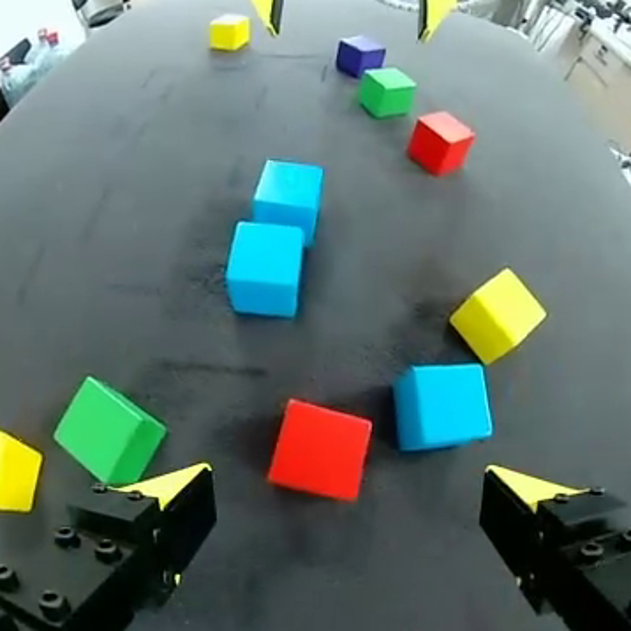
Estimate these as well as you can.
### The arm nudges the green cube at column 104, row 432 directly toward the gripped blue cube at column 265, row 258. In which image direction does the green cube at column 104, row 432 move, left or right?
Right

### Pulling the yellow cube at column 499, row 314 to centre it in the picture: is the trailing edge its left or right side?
Right

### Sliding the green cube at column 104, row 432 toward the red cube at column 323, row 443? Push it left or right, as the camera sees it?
Right

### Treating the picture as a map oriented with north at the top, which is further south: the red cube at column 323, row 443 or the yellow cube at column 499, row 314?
The red cube

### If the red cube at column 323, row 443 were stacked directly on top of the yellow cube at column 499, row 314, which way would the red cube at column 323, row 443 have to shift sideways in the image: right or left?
Right

